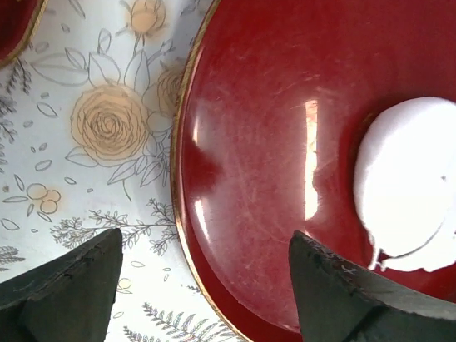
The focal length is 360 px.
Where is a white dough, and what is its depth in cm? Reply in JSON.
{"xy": [420, 146], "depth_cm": 21.5}
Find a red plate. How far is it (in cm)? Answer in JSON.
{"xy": [354, 49], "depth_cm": 20.2}
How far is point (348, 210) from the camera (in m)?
0.232
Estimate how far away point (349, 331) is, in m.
0.083
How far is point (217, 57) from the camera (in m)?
0.176
